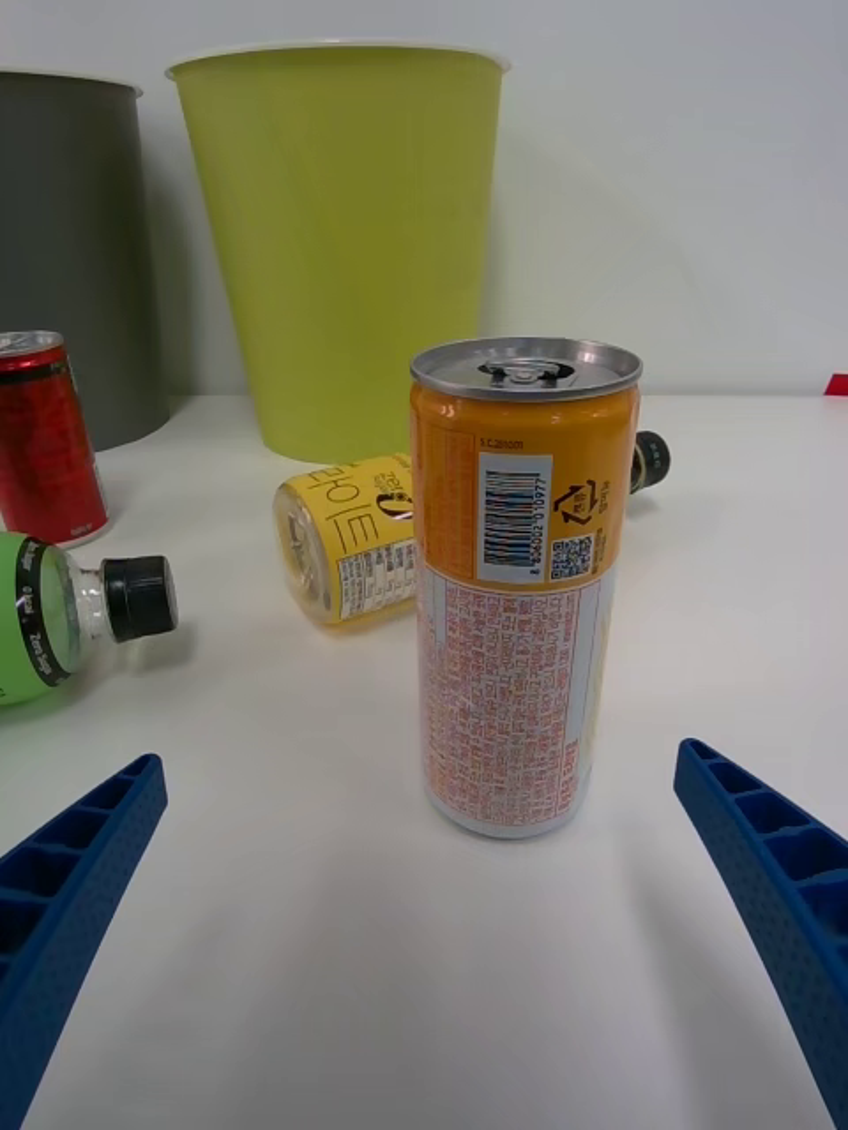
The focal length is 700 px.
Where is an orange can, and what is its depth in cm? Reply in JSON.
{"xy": [522, 481], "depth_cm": 14.3}
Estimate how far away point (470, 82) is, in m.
0.370
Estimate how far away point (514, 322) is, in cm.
57.9
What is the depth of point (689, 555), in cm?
35.2
